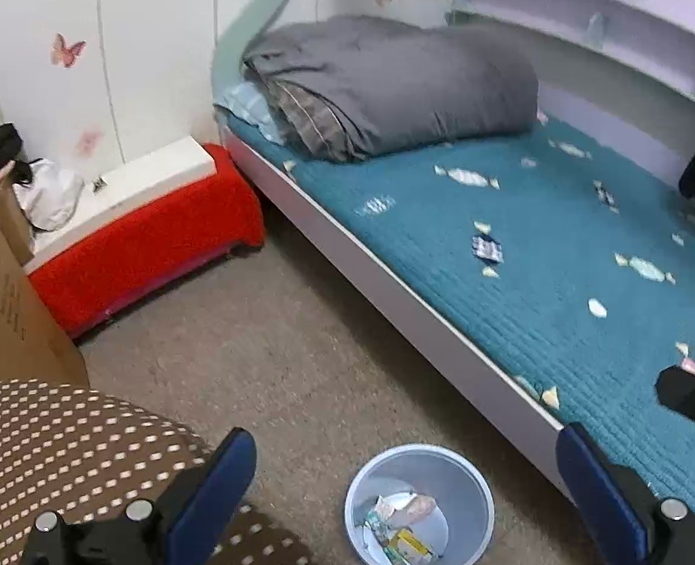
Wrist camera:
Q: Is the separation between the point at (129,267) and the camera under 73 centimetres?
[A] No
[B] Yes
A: A
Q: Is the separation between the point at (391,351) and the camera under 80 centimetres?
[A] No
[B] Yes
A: A
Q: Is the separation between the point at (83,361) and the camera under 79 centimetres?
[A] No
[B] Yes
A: A
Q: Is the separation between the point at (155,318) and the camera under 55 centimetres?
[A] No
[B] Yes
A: A
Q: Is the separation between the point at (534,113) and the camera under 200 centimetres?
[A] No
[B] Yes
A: B
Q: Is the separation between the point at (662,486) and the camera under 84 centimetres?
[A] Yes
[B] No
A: A
